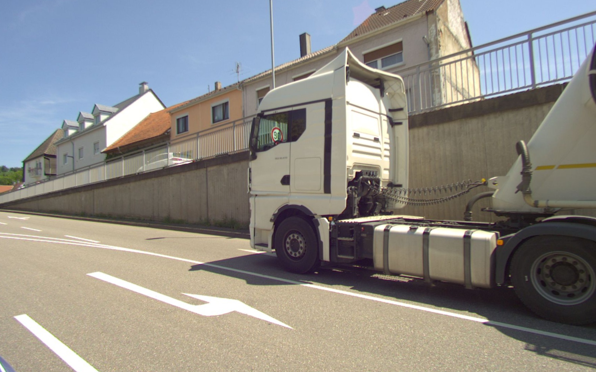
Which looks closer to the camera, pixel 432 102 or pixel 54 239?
pixel 432 102

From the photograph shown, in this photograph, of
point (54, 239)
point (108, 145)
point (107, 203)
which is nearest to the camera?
point (54, 239)

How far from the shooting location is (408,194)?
22.5 ft

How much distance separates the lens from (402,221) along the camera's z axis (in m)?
5.90

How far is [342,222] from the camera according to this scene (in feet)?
19.6

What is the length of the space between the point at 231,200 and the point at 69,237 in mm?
5982

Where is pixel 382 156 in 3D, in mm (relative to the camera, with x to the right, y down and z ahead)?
(1276, -426, 5417)

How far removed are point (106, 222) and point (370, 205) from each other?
17.2 meters

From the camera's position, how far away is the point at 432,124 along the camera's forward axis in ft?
24.1

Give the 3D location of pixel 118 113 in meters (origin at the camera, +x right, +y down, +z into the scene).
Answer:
(-19.23, -7.60, 37.55)

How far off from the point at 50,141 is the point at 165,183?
45.1m

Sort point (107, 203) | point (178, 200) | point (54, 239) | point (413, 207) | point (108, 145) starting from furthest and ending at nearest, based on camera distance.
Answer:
point (108, 145)
point (107, 203)
point (178, 200)
point (54, 239)
point (413, 207)

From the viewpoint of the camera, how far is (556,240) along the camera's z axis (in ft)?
15.2

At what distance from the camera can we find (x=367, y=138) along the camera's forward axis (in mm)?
5621

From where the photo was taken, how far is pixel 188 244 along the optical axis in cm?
1043

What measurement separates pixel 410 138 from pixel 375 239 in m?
2.47

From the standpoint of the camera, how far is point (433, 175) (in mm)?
7358

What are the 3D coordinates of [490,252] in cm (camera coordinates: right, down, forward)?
(237, 79, 448)

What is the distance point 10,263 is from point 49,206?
2447 cm

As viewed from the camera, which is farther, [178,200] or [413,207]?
[178,200]

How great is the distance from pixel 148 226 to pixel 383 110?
13372 millimetres

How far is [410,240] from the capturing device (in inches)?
208

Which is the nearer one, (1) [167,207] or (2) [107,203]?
(1) [167,207]
